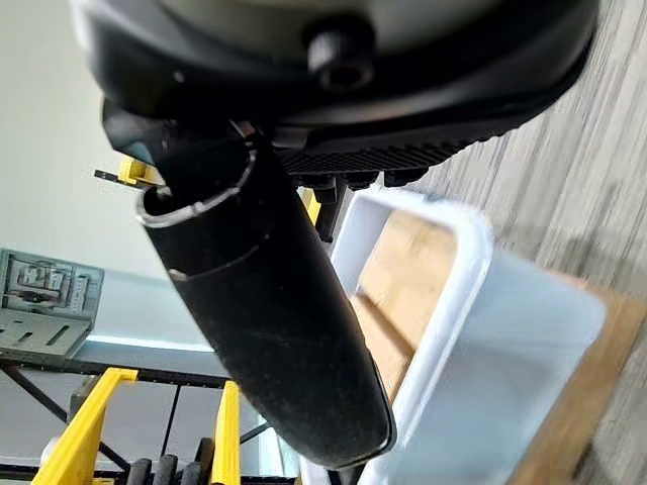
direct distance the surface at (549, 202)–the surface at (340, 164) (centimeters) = 84.6
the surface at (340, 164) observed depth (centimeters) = 7.9
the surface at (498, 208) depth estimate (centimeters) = 87.2
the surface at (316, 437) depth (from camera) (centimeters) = 8.2
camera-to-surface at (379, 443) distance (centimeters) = 9.4
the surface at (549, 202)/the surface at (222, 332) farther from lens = surface at (549, 202)
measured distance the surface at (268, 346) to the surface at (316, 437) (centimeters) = 3.4
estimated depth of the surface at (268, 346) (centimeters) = 6.7
